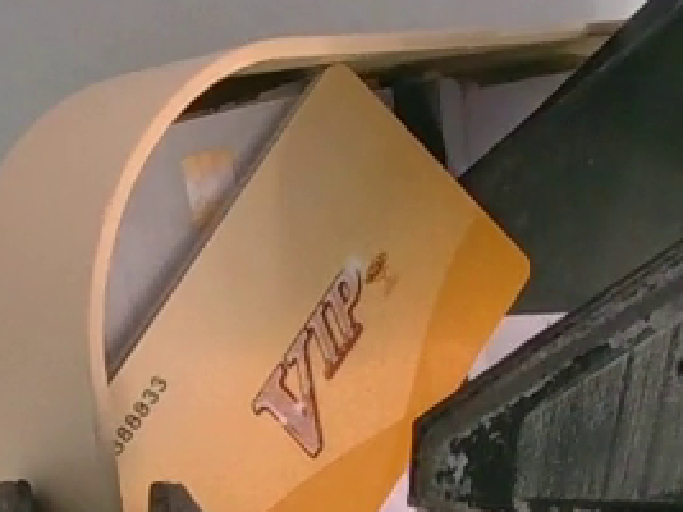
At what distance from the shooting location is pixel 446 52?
0.18m

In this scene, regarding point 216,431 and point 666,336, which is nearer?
point 666,336

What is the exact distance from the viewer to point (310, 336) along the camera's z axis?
6.69 inches

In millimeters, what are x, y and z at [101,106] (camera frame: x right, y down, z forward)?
(-31, -19, 138)

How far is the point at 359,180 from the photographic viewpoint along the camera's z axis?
0.567ft

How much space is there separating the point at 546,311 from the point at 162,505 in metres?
0.10

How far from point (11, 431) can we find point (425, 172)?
0.260 ft

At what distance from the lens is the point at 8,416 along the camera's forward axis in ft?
0.44

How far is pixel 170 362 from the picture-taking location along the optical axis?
0.15m

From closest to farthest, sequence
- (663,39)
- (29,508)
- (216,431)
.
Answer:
(29,508), (216,431), (663,39)

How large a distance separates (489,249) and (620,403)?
0.05 meters

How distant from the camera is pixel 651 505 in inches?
5.83

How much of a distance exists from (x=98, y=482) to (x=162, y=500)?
0.01m

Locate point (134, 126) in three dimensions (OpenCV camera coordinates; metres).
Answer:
(-0.024, -0.015, 0.128)

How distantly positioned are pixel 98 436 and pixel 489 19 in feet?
0.53

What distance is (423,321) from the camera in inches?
7.21

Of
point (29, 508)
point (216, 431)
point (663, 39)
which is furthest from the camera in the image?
point (663, 39)

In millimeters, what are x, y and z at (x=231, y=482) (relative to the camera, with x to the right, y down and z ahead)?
(-17, 34, 163)

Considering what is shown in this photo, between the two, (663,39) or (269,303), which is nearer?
(269,303)

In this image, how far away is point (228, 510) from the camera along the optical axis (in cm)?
16.3

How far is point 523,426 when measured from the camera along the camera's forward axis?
0.14 metres

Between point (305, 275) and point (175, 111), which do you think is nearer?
point (175, 111)
